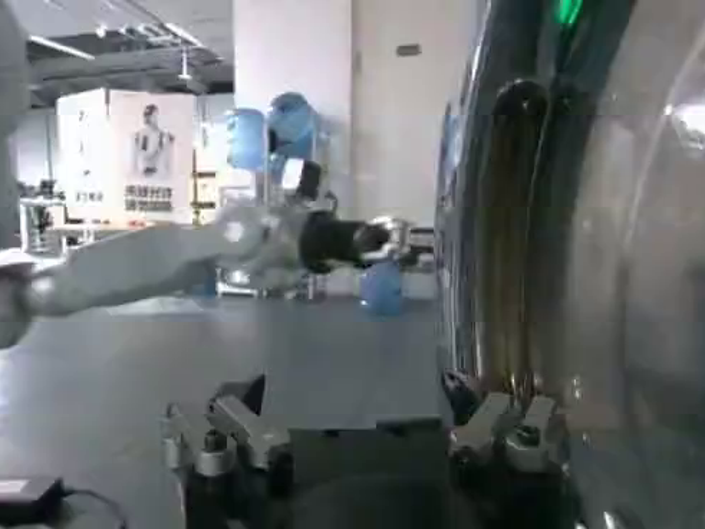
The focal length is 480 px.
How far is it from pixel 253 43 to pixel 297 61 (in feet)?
1.22

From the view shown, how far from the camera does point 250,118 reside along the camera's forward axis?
2.99 metres

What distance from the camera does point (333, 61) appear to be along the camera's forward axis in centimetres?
340.7

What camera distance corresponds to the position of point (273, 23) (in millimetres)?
3461

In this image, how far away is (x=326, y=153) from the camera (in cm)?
343.9

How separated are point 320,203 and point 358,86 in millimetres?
3092

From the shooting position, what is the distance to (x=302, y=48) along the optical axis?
11.277 feet

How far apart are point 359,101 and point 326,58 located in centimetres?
39.6

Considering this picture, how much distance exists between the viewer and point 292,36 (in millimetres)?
3444

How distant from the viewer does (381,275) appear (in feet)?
9.29

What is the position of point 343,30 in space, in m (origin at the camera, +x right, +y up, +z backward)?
(-0.065, 1.647, -3.384)

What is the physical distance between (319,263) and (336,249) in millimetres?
29

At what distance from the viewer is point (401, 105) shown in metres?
3.35

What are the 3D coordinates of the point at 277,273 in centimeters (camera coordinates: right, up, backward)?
(-8.2, -1.0, -51.9)

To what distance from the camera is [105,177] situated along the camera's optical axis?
283.6cm

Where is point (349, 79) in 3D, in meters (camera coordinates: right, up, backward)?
(-0.024, 1.304, -3.393)

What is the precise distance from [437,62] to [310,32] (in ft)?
3.06
